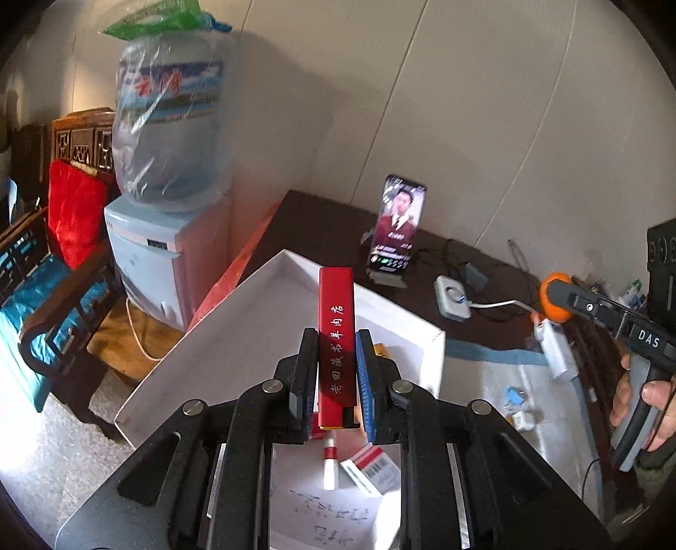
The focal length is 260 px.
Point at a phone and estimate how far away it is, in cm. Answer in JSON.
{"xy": [400, 214], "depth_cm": 41.1}
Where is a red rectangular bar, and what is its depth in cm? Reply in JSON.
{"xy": [336, 281], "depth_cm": 13.0}
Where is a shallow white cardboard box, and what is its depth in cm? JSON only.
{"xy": [233, 350], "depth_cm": 26.7}
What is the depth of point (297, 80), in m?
0.471
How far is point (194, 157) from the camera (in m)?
0.434
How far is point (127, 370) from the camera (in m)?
0.501
